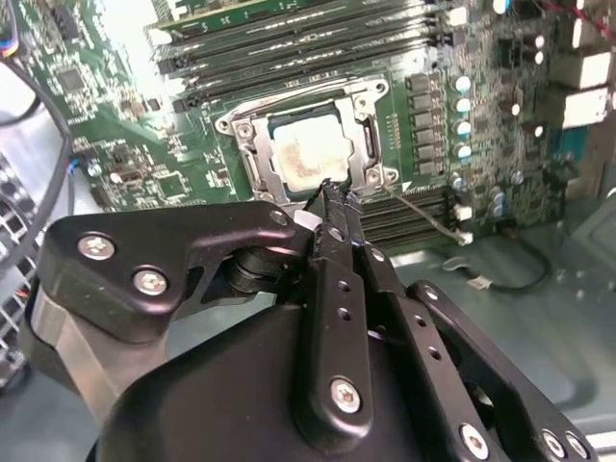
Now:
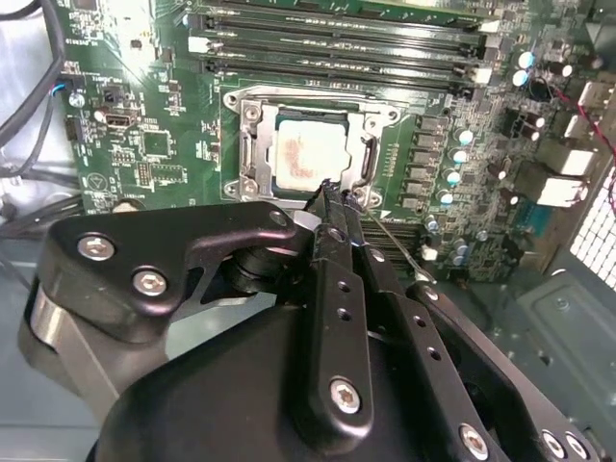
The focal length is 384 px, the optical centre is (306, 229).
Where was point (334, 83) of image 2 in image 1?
[312, 76]
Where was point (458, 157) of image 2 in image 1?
[461, 106]
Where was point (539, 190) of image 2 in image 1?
[561, 112]
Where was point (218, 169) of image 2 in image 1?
[233, 192]
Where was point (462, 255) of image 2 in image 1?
[501, 204]
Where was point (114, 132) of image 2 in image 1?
[133, 187]
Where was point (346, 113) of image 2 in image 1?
[333, 101]
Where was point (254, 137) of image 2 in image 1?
[254, 152]
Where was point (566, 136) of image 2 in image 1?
[575, 45]
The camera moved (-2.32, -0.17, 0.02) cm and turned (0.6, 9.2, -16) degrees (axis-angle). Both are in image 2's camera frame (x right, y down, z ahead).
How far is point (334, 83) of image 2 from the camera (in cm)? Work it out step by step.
Match in image 1: (312, 76)
Lens distortion: small
Corrected for the turn = (312, 76) rotated by (-0.6, -9.2, 16) degrees = (292, 79)
Parallax in x = 292 − 334 = -42 px
Pixels from centre = 292 − 306 = -14 px
Depth = (focal length × move right − pixels from centre × move ahead) ÷ parallax = (384 × (-2.32) − (-14) × 0.02) ÷ (-42) = (-890.88 − (-0.28)) ÷ (-42) = -890.6 ÷ (-42) = 21.2 cm
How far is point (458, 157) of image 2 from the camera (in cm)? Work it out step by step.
Match in image 1: (461, 106)
Lens distortion: small
Corrected for the turn = (461, 106) rotated by (-0.6, -9.2, 16) degrees = (419, 153)
Parallax in x = 419 − 458 = -39 px
Pixels from centre = 419 − 306 = 113 px
Depth = (focal length × move right − pixels from centre × move ahead) ÷ parallax = (384 × (-2.32) − 113 × 0.02) ÷ (-39) = (-890.88 − 2.26) ÷ (-39) = -893.14 ÷ (-39) = 22.9 cm
